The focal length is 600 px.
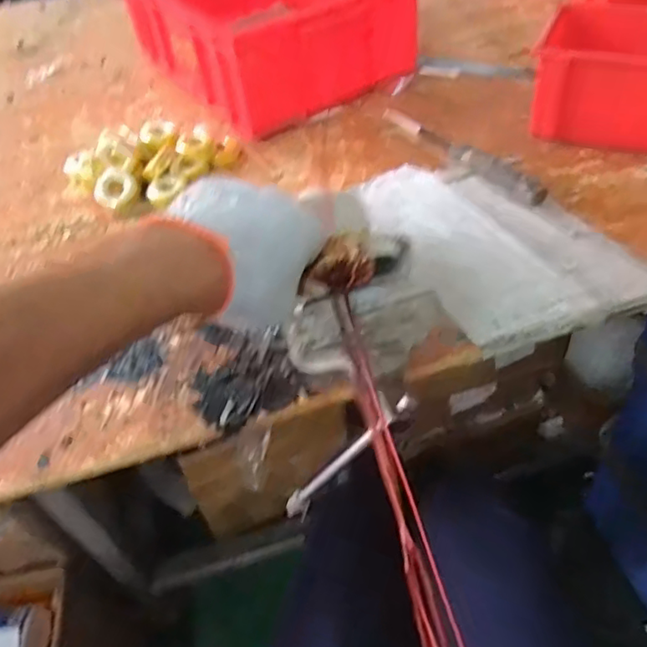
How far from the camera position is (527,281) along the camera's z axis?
0.583 meters

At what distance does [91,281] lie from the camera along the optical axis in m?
0.264

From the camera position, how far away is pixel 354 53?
810mm

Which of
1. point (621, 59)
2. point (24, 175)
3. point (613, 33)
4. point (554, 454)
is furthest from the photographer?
point (554, 454)

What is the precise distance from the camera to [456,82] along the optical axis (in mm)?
880

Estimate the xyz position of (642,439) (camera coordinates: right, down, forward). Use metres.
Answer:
(0.487, 0.176, 0.925)

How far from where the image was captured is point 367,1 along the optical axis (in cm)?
78.7

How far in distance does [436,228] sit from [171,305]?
0.415 meters

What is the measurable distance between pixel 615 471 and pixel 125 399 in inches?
33.86

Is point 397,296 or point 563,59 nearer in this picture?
point 397,296

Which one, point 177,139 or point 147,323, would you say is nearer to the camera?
point 147,323

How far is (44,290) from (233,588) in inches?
41.53

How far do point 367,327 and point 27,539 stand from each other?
0.771 m

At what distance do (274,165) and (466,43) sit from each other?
16.81 inches

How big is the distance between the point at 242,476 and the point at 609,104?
0.812m

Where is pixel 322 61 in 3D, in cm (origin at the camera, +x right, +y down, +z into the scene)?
(-0.2, -35.1, 79.0)

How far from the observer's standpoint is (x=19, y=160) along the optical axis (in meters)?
0.869

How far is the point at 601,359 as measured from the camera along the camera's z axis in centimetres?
133.9

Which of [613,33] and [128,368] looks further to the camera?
[613,33]

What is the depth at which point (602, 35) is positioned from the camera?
0.738 meters

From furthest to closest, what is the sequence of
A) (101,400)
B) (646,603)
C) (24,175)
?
1. (646,603)
2. (24,175)
3. (101,400)

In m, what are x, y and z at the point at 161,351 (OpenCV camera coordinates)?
(-0.156, 0.027, 0.588)

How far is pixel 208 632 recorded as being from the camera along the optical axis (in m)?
1.145
